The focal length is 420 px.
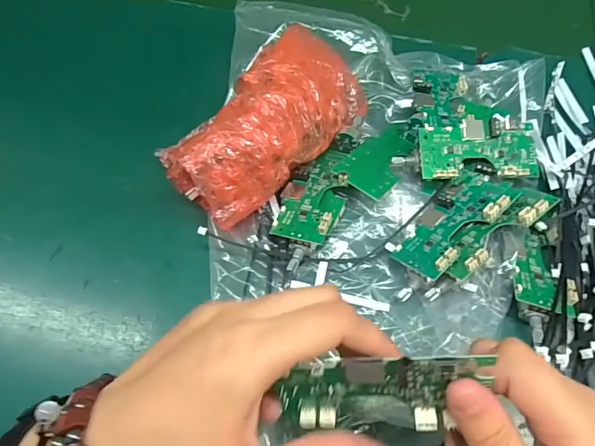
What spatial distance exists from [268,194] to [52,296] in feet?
0.521

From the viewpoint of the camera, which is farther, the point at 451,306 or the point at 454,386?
the point at 451,306

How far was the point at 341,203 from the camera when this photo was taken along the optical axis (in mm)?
293

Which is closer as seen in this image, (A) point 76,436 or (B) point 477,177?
(A) point 76,436

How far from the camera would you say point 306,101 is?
0.294 m

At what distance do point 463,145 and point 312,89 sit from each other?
114 millimetres

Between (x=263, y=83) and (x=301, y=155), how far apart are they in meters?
0.056

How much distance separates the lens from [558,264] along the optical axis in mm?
266

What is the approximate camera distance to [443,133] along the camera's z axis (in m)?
0.296

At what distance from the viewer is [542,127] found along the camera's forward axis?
33.3cm

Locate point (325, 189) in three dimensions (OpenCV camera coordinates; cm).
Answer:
(2.0, -2.3, 30.0)

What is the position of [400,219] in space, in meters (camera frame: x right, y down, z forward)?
(0.072, -0.003, 0.294)

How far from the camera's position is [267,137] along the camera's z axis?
0.909 feet

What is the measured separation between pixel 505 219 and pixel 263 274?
159 mm

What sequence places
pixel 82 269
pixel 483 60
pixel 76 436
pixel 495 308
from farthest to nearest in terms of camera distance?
pixel 483 60 > pixel 82 269 > pixel 495 308 > pixel 76 436

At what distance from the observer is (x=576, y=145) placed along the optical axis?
0.319 m

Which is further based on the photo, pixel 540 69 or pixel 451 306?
pixel 540 69

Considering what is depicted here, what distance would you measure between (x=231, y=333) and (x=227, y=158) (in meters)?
0.138

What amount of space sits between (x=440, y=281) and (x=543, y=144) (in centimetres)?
14.9

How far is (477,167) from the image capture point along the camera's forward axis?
298 mm

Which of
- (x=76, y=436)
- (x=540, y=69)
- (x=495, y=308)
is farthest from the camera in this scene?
(x=540, y=69)

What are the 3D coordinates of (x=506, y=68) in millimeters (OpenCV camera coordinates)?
(170, -126, 344)

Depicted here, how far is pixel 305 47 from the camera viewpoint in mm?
311
